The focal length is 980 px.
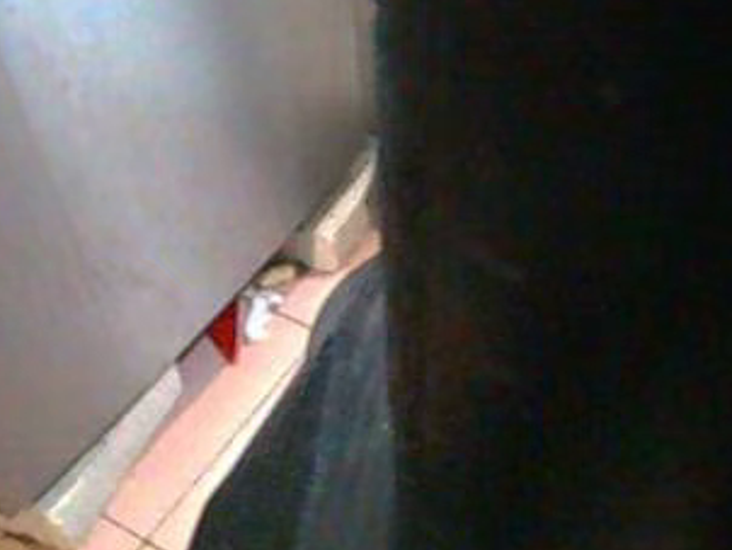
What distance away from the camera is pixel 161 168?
880mm

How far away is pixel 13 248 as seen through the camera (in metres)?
0.772

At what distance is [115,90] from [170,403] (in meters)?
0.357

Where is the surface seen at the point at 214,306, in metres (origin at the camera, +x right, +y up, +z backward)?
(-0.152, -0.030, -1.030)

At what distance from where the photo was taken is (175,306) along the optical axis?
97.0 centimetres

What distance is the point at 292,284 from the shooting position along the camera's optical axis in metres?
1.161

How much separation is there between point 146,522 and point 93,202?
1.058 feet

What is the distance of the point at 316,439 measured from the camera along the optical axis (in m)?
0.067

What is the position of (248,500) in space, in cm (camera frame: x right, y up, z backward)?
(-0.8, -1.5, -6.7)

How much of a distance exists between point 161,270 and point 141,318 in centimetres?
4.7

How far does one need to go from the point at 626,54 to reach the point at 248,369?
1045mm

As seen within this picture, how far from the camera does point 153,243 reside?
91.1 centimetres

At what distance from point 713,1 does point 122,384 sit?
0.932 meters

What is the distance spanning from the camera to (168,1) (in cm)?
81.7

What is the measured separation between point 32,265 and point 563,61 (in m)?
0.791

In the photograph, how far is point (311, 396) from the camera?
0.071m

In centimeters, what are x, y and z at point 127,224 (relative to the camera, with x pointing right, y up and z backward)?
(-20.3, 4.5, -86.9)

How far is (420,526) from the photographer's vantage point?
63 mm
